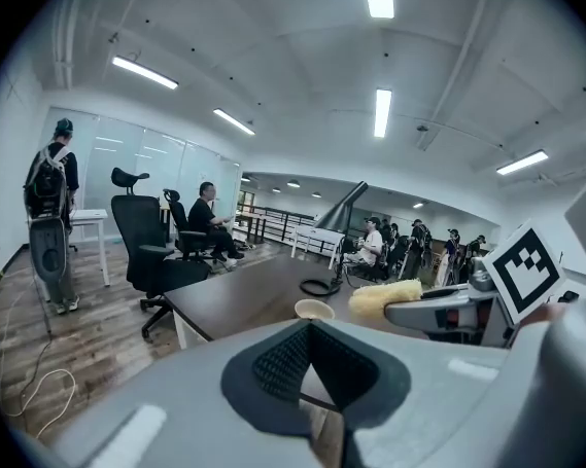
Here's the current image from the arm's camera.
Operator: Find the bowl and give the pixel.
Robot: [313, 310]
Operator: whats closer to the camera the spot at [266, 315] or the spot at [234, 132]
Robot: The spot at [266, 315] is nearer the lens.
